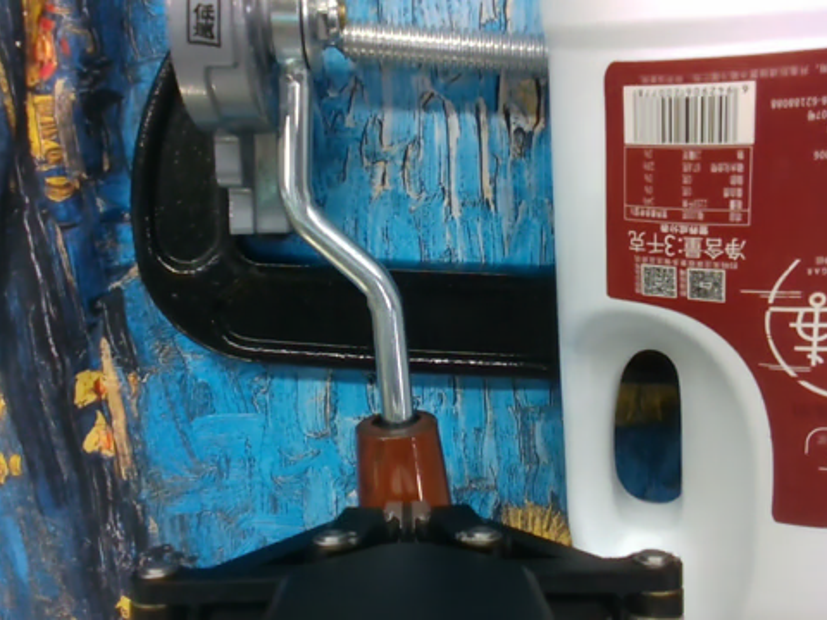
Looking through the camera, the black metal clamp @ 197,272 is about 30.9 cm away.
